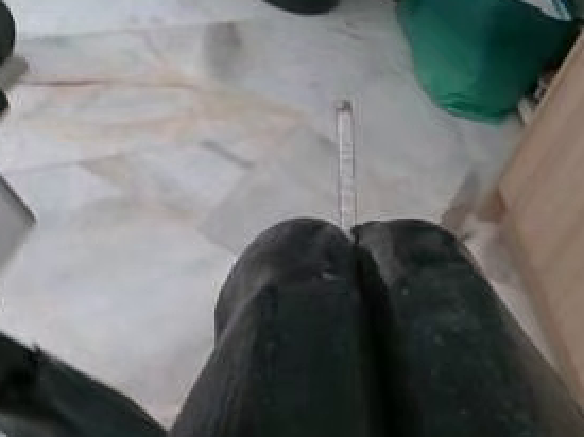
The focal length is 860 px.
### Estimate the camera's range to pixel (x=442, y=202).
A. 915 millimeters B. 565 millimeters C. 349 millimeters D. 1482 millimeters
D

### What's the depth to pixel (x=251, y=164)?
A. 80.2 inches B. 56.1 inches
B

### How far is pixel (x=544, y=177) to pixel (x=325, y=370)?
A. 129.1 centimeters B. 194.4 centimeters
A

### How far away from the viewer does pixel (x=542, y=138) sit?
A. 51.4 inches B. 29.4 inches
A

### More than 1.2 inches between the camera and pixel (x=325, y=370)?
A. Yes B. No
A

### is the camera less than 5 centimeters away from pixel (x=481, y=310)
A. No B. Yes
A

